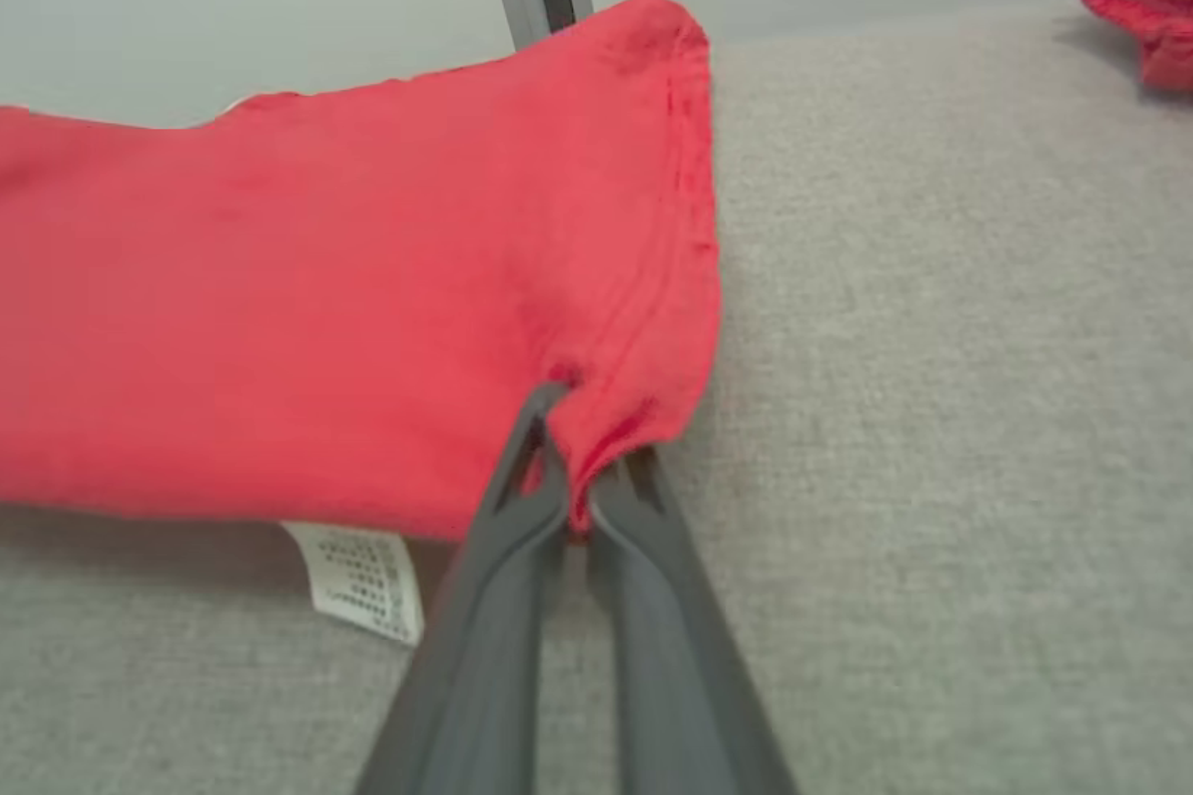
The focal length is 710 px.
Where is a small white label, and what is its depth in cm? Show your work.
Position in the image: (363, 581)
Endpoints: (347, 621), (360, 530)
Size in pixels = √((360 − 347)² + (621 − 530)²) = 92 px
Real size ≈ 1.7 cm
Distance = focal length × real size / size in pixels = 710 × 1.7 / 92 = 13.1 cm
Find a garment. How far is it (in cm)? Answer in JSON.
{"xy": [221, 319], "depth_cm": 18.7}
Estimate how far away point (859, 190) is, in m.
0.20
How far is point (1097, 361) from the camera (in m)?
0.14
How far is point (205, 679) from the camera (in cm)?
13.2
